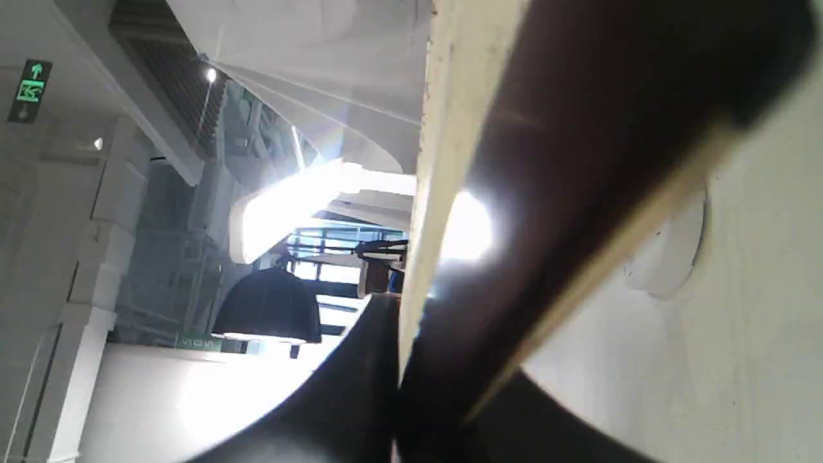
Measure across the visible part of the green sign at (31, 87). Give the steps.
Physical size ≈ 39.3 cm
Opposite edges: (20, 123), (40, 60)
Size in the image = √((40 - 20)² + (123 - 60)²) = 66 px
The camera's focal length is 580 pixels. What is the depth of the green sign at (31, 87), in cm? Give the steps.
Depth = focal length · physical size / size in the image = 580 · 39.3 / 66 = 345.4 cm
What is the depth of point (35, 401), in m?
4.087
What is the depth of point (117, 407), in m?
4.409
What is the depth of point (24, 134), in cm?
443.3
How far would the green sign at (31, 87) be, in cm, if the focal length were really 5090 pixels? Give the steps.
Depth = focal length · physical size / size in the image = 5090 · 39.3 / 66 = 3030.9 cm
